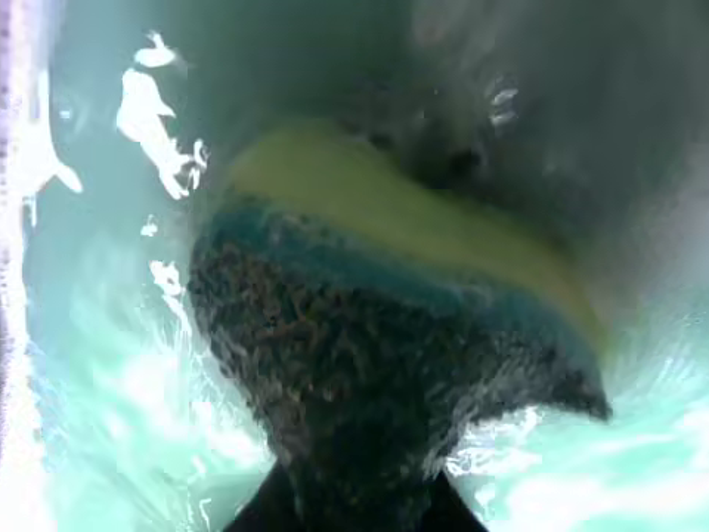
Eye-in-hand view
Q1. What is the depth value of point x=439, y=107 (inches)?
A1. 2.5

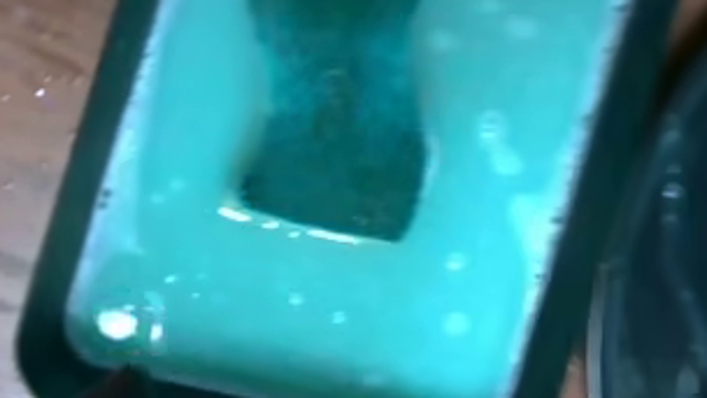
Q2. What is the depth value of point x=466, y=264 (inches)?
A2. 11.9

